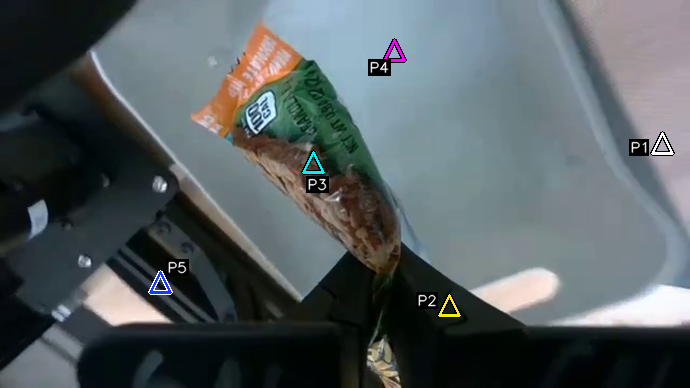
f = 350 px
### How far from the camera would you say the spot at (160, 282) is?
The distance from the camera to the spot at (160, 282) is 257 millimetres.

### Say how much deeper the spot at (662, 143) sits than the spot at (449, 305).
The front-to-back separation from the spot at (449, 305) back to the spot at (662, 143) is 128 millimetres.

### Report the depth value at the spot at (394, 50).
From the lens, the spot at (394, 50) is about 181 millimetres away.

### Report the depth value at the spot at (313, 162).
The estimated depth of the spot at (313, 162) from the camera is 87 millimetres.

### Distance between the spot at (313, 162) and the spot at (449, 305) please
The segment joining the spot at (313, 162) and the spot at (449, 305) has a length of 46 millimetres.

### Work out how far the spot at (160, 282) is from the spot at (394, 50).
The distance separating the spot at (160, 282) and the spot at (394, 50) is roughly 228 millimetres.

